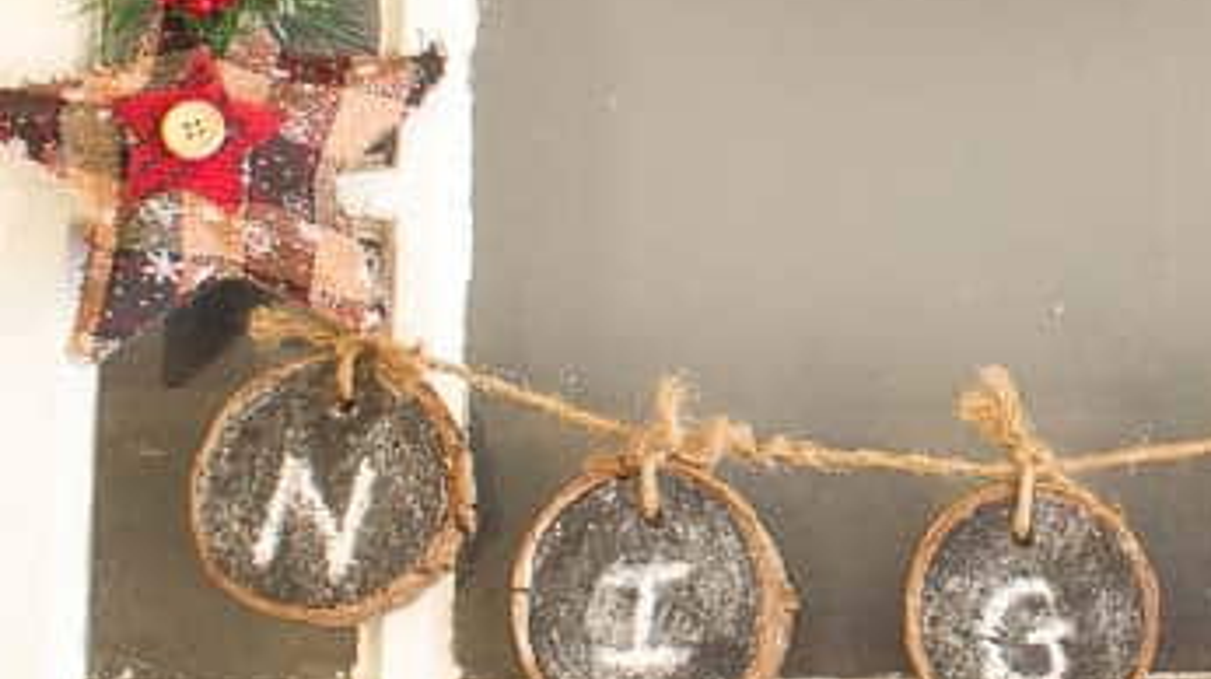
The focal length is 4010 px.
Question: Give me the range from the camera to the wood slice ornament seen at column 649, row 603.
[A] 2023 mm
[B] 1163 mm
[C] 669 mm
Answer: B

